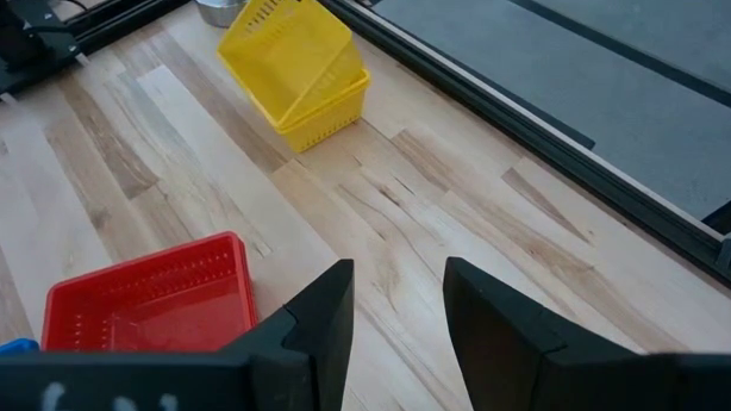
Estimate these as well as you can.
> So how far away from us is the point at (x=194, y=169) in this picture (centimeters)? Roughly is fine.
About 44 cm from the camera.
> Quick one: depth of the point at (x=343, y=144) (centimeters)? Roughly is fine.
44 cm from the camera.
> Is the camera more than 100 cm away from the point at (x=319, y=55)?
no
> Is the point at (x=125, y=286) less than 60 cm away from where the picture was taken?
yes
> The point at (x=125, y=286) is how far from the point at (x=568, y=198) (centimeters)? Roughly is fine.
About 42 cm apart.
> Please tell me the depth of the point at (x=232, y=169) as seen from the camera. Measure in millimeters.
The depth is 439 mm.
